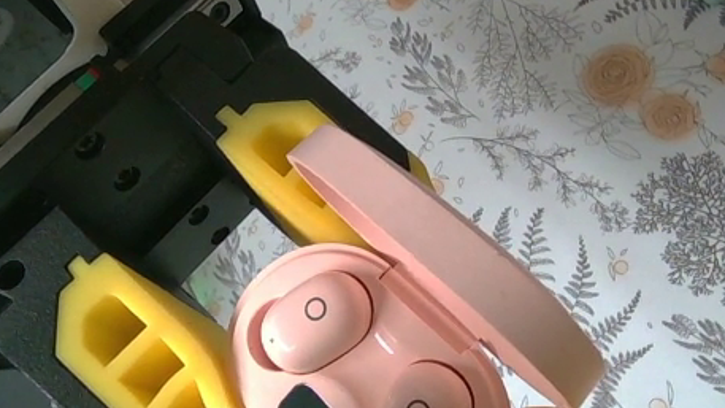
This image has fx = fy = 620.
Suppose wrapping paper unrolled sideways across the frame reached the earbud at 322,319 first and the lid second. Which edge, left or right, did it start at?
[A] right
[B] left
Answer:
B
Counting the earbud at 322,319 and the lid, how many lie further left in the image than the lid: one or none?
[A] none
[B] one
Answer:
B
